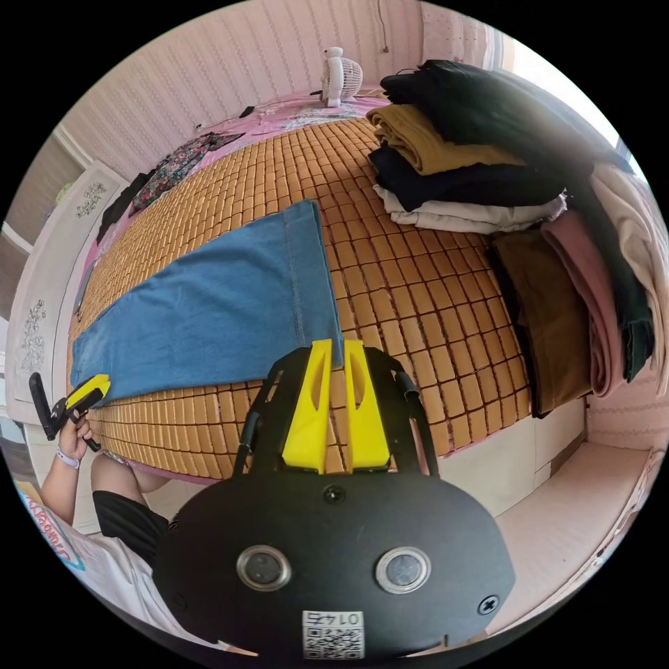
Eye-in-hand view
**Question:** Distance from camera: which is greater, the point at (209, 335) or the point at (347, 178)? Answer in a sentence.
**Answer:** In terms of distance to the camera, between the point at (209, 335) and the point at (347, 178) the larger belongs to the point at (347, 178).

**Question:** Let me check the distance from the point at (306, 312) to the point at (469, 214). Answer in a sentence.
**Answer:** As the crow flies, the point at (306, 312) to the point at (469, 214) is 26.8 cm.

**Question:** Depth check: is the point at (255, 231) in front of the point at (469, 214) from the camera's point of view?
**Answer:** Nope.

